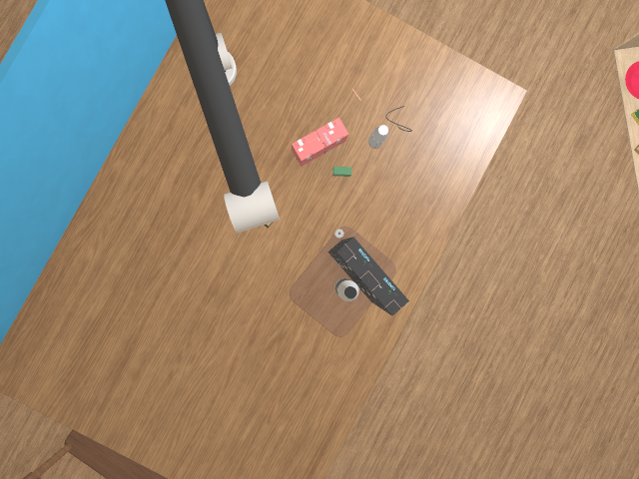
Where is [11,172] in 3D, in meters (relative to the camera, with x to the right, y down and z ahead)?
(-0.731, -0.160, 1.088)

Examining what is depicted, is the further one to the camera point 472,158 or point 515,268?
point 515,268

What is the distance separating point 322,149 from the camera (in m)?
1.425

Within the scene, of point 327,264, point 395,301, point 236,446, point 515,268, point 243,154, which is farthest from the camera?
point 515,268

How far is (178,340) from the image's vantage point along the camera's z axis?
4.839 feet

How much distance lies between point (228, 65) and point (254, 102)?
16.1 centimetres

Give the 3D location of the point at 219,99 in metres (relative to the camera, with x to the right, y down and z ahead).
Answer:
(-0.233, -0.326, 1.065)

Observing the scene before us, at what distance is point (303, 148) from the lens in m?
1.416

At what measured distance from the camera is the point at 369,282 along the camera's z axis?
102.4 centimetres

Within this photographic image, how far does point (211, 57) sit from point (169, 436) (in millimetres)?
1150

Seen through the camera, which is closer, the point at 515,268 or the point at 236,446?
the point at 236,446

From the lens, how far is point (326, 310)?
1.306 metres

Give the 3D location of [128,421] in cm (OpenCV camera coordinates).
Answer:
(-60.9, 58.0, 146.0)

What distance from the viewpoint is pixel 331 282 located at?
1.309 meters

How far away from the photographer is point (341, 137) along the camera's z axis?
142.3cm

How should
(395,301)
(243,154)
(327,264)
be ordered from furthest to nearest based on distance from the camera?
(327,264) > (243,154) > (395,301)

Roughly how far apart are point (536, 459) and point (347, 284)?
1.946m

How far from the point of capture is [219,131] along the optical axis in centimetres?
108.1

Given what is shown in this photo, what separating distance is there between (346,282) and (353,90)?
2.281 feet

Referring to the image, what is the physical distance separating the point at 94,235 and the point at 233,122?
27.50 inches

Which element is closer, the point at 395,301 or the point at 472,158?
the point at 395,301

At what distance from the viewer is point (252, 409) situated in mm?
1480

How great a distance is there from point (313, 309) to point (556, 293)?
67.87 inches
